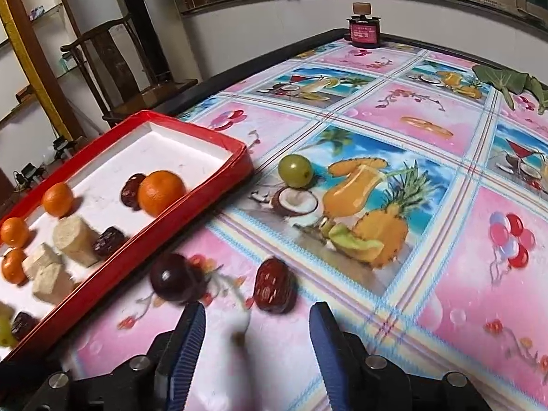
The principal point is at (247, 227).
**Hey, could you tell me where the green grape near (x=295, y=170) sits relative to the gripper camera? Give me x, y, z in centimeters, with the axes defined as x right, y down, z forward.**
(2.7, -4.5, 19.2)

